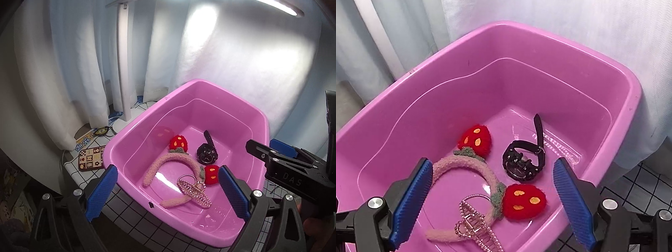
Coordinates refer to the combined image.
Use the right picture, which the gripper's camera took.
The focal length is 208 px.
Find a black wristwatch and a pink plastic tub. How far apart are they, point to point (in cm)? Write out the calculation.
Black wristwatch: at (522, 163), depth ≈ 29.8 cm
Pink plastic tub: at (425, 79), depth ≈ 27.6 cm
Gap in the image plane ≈ 18.4 cm
Depth gap = 29.8 - 27.6 = 2.2 cm
Straight-line distance = sqrt(gap in the image plane^2 + depth gap^2) = sqrt(18.4^2 + 2.2^2) = 18.5 cm
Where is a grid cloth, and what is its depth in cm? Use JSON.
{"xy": [644, 203], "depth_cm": 26.2}
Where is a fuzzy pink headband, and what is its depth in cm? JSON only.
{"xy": [458, 163], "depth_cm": 34.5}
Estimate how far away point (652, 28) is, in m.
0.133
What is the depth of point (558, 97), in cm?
31.8
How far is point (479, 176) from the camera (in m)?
0.347
